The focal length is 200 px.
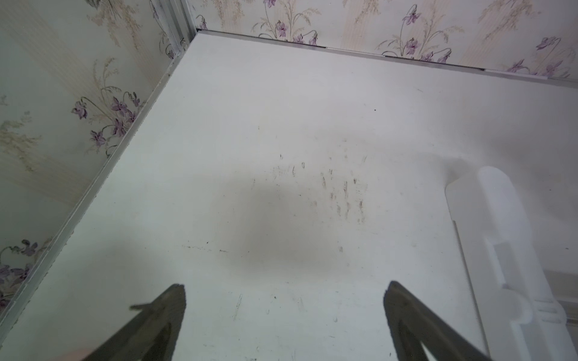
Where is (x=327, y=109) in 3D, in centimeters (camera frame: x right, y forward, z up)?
(6.1, 29.2, 9.3)

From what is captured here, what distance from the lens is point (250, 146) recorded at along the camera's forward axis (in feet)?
0.857

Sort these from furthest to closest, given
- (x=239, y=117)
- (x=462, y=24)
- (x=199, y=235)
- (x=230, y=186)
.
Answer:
(x=462, y=24) > (x=239, y=117) > (x=230, y=186) > (x=199, y=235)

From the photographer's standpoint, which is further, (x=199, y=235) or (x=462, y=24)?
(x=462, y=24)

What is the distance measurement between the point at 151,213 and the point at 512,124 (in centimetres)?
48.2

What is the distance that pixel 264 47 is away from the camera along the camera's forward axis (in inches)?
13.98

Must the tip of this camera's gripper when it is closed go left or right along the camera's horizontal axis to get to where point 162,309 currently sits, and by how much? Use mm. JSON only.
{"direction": "left", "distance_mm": 48}

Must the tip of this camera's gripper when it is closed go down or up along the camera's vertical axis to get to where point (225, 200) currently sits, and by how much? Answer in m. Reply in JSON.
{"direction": "up", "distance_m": 0.027}

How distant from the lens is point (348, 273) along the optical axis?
0.642 feet

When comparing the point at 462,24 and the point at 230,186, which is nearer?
the point at 230,186

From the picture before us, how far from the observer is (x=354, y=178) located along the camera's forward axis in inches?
9.53

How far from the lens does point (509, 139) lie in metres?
0.273

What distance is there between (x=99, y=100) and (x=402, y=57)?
19.68 inches

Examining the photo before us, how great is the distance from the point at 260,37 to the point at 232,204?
326 millimetres

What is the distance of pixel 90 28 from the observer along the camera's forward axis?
0.258 m

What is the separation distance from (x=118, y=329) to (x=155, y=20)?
1.392 ft

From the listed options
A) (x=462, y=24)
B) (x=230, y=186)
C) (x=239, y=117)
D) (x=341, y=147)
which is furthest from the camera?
(x=462, y=24)

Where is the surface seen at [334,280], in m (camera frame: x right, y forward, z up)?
(0.047, 0.193, -0.092)

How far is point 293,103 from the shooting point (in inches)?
11.70

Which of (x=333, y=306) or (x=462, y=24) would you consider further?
(x=462, y=24)

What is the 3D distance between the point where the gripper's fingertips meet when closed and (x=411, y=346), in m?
0.053

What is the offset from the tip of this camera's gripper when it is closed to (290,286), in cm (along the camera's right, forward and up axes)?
(0.5, 9.4, -4.5)

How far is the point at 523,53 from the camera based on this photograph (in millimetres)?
341

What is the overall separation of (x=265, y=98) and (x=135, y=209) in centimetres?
21.2

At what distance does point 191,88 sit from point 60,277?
25.6 cm

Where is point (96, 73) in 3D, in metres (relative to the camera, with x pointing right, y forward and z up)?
(-0.256, 0.274, 0.133)

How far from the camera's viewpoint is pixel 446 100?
0.998 ft
